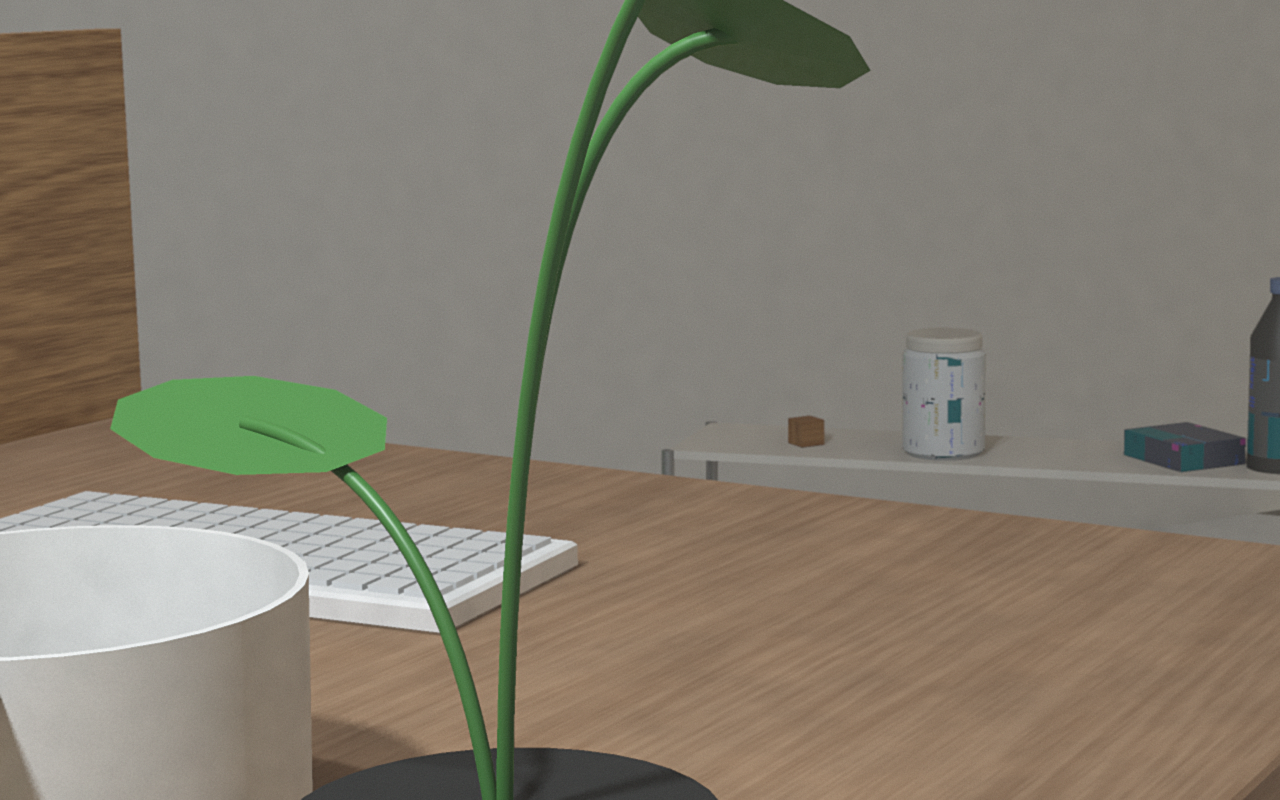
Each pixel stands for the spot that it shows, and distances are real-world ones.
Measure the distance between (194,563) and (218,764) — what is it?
0.444ft

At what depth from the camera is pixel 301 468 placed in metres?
0.59

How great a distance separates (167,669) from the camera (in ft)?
2.36

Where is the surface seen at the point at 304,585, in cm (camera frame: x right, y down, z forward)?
(-10.9, 6.0, 77.9)

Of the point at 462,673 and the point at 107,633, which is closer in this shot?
the point at 462,673

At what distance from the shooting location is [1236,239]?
497.4cm

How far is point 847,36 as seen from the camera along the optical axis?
0.47 m

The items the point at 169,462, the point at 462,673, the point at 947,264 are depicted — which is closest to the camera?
the point at 462,673

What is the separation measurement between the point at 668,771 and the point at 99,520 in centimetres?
68.3

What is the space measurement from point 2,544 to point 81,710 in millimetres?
166

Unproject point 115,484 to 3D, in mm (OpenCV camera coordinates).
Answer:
(-302, 49, 1381)

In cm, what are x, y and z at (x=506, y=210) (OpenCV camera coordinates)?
(-23.6, -33.5, 423.2)

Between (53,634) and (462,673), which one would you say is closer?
(462,673)

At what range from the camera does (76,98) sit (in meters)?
1.53

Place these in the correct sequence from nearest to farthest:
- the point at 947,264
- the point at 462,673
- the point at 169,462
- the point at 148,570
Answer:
the point at 462,673 < the point at 148,570 < the point at 169,462 < the point at 947,264

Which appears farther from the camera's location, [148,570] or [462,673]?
[148,570]

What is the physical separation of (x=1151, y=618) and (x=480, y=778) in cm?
56.8

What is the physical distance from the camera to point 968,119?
4634 millimetres

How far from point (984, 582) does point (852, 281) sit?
3.46 metres

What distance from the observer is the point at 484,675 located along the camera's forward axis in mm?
999

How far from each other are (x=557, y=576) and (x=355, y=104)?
3.01m

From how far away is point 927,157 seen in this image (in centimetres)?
460.6

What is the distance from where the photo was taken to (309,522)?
47.47 inches
